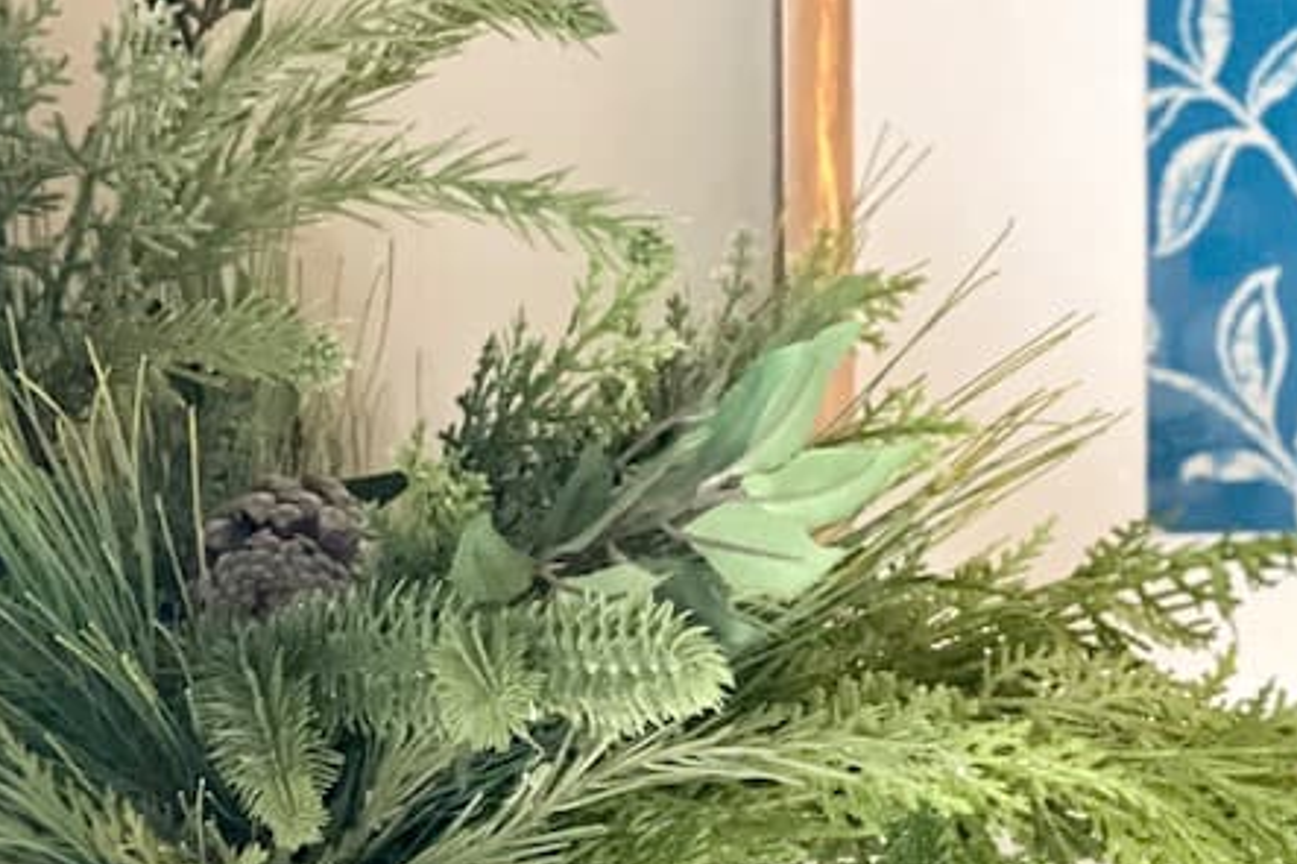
Edge to edge, how wide is the small pinecone at <282, 543>? I need it in cm. -> 4.7
